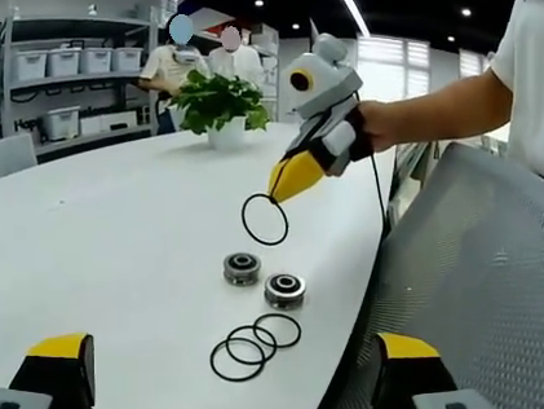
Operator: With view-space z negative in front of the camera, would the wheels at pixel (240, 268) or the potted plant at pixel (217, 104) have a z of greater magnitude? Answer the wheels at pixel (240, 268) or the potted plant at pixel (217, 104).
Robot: the potted plant
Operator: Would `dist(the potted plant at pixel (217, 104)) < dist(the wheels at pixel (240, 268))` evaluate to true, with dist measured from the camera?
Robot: no
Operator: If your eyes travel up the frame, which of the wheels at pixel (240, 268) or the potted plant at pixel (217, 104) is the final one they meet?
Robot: the potted plant
